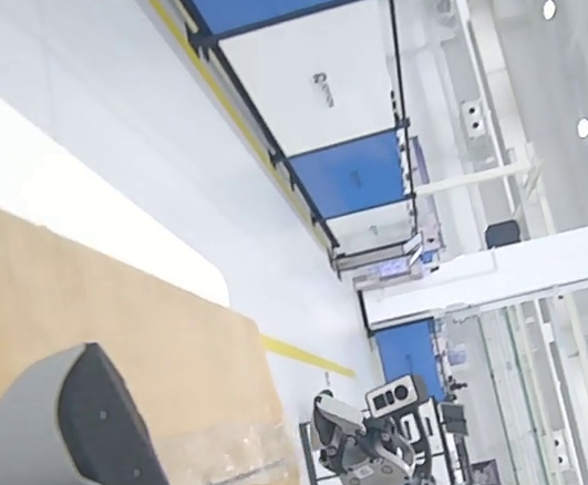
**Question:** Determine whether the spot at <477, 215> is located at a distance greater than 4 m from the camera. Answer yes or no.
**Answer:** yes

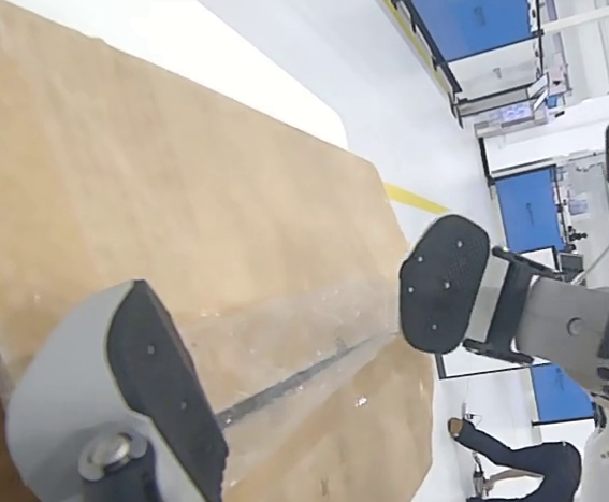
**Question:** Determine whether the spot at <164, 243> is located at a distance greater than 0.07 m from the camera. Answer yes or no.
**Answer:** yes

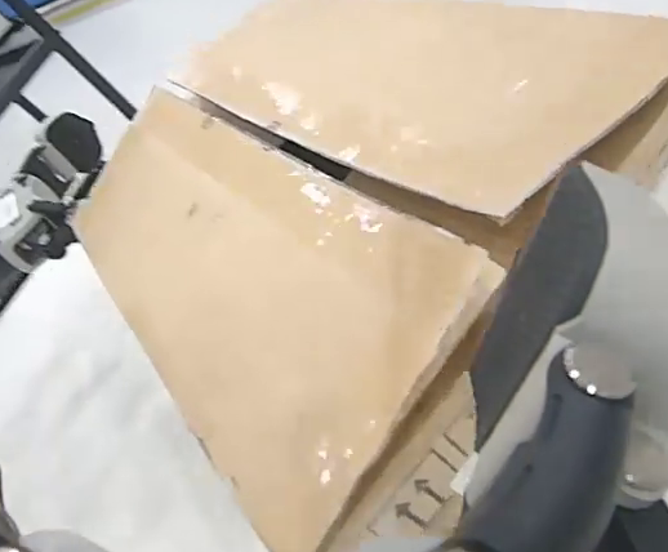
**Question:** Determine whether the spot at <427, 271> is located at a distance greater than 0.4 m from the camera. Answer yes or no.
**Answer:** no

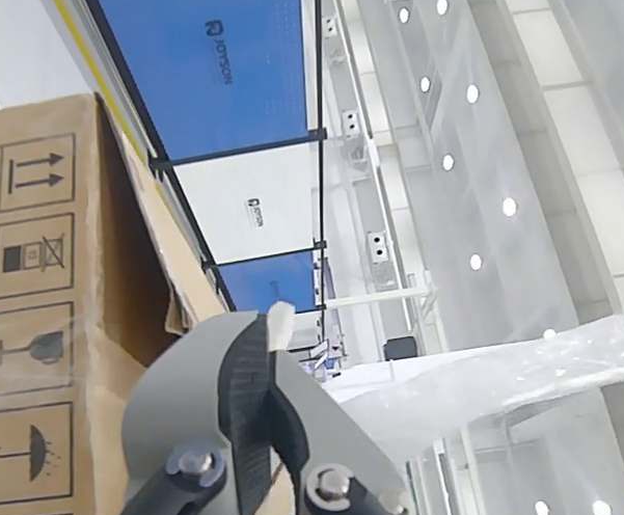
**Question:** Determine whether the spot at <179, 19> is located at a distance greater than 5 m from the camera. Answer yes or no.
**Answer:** no

